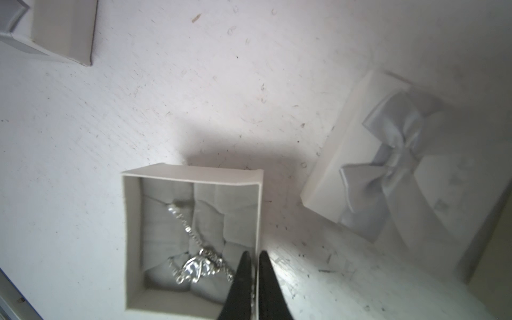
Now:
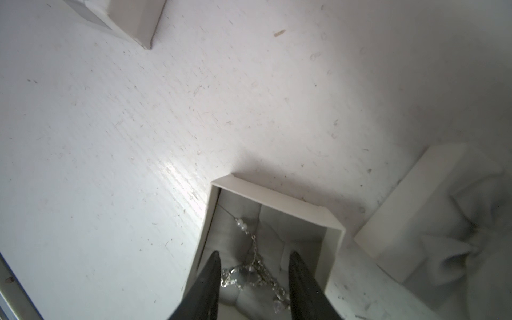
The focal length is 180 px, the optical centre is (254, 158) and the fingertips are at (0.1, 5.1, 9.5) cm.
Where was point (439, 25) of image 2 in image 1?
out of view
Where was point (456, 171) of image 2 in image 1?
[367, 99]
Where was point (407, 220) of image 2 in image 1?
[332, 161]
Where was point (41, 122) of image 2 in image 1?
[17, 154]
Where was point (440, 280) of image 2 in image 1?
[362, 208]
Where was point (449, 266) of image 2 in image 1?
[369, 192]
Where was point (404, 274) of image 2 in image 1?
[338, 213]
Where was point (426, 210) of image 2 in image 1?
[347, 145]
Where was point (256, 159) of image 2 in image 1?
[198, 140]
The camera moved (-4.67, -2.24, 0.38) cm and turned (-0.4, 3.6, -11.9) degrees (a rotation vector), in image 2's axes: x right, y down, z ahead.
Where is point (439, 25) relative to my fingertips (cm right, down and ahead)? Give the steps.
Same point in image 1: out of view, so can't triangulate
Depth by eye ≈ 11.2 cm
Right of the camera ≈ 11.6 cm
Down from the camera ≈ -7.7 cm
From the fingertips = (right, down, depth) − fingertips = (11.6, -7.7, 11.2) − (0.1, 5.1, 9.5) = (11.5, -12.8, 1.7) cm
Is that point where the fingertips would close? no
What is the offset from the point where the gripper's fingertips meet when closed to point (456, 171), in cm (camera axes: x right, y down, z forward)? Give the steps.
Same point in image 1: (367, 99)
Lens distortion: small
Corrected for the turn = (367, 99) rotated by (0.4, -3.6, 11.9) degrees = (361, 122)
Parallax in x = 361 − 456 = -95 px
Pixels from centre = 361 − 254 = 107 px
Depth = (focal length × move right − pixels from centre × move ahead) / parallax = (180 × (-4.67) − 107 × 0.38) / (-95) = (-840.6 − 40.66) / (-95) = -881.26 / (-95) = 9.3 cm
Right of the camera = (x − centre x) × depth / focal length = (456 − 254) × 9.3 / 180 = 10.4 cm
Down from the camera = (y − centre y) × depth / focal length = (171 − 158) × 9.3 / 180 = 0.7 cm
From the fingertips = (right, down, depth) − fingertips = (10.4, 0.7, 9.3) − (0.1, 5.1, 9.5) = (10.3, -4.4, -0.2) cm
Is that point where the fingertips would close? no
